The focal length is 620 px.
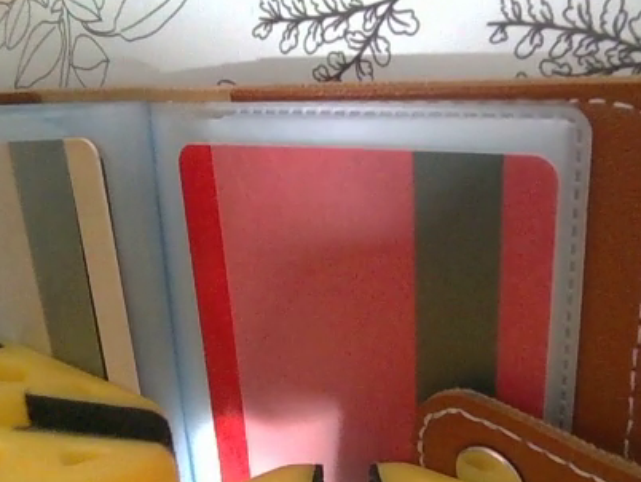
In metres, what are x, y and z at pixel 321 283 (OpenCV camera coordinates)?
(0.000, 0.006, 0.087)

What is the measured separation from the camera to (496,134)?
71 millimetres

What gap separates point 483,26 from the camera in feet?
0.245

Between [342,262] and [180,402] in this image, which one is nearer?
[342,262]

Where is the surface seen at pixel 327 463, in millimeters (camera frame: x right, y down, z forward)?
(1, 34, 96)

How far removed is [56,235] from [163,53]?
0.112 feet

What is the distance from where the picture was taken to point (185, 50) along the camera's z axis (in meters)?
0.098

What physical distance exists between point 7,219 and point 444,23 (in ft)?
0.257

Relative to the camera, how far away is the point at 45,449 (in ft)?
0.256

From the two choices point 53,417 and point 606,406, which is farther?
point 53,417

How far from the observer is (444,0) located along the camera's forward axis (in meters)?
0.076

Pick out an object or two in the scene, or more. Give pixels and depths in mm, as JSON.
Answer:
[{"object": "red credit card", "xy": [338, 286], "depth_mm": 86}]

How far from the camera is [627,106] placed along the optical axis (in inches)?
2.60

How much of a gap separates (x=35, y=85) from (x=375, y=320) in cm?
8.0

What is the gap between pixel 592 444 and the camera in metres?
0.074

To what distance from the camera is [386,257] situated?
8.1 centimetres

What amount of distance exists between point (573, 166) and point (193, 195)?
0.053 m
